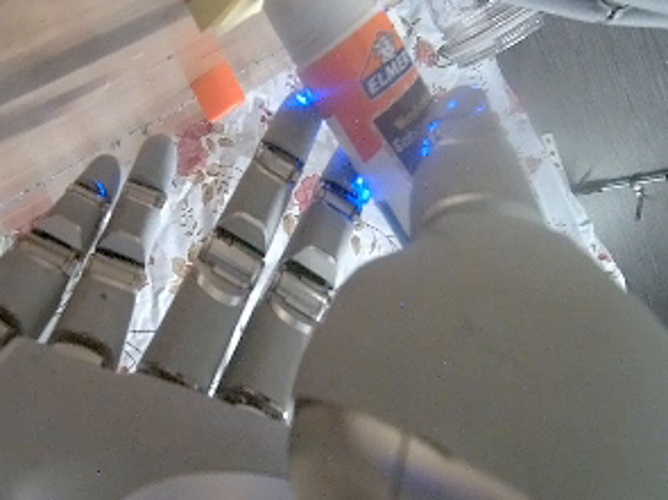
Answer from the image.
Prompt: Estimate the distance from the camera to the glue stick seen at (354, 39). Report lengths in metres. No need to be exact.
Response: Roughly 0.13 metres from the viewpoint.

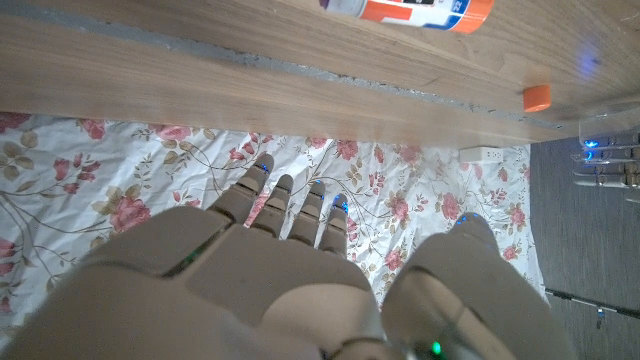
Prompt: Estimate the distance from the camera to the ball seen at (537, 97). Report lengths in metres. No need to be exact.
Response: Roughly 0.30 metres from the viewpoint.

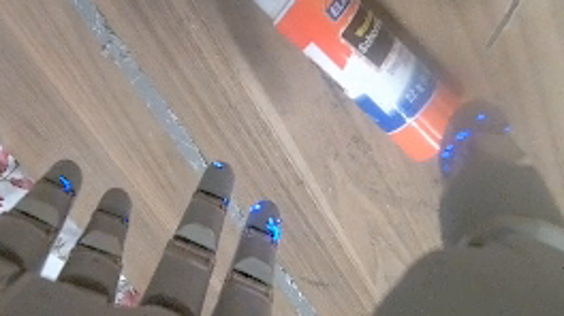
Prompt: Estimate the distance from the camera to the glue stick seen at (357, 50). Report lengths in metres. No need to be exact.
Response: Roughly 0.18 metres from the viewpoint.

